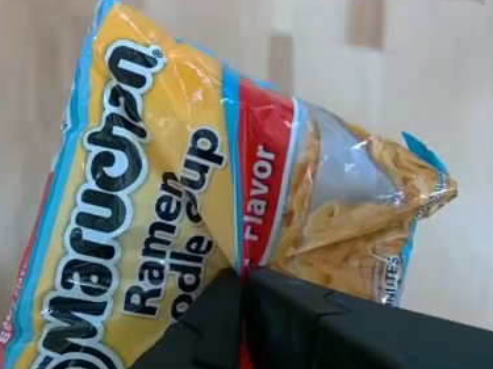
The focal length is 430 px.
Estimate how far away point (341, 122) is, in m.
0.108
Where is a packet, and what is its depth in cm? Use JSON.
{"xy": [213, 176], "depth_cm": 9.7}
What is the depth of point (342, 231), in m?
0.105
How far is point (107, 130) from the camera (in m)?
0.093
